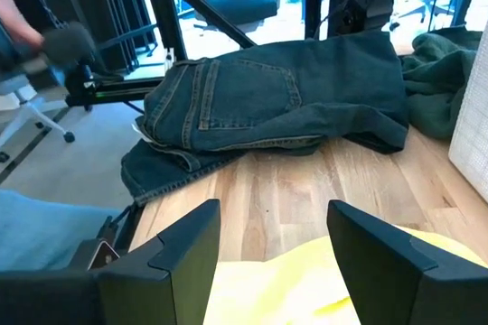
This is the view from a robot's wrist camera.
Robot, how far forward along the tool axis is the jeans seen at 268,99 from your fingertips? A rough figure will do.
About 39cm along the axis.

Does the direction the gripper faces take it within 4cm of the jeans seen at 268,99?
yep

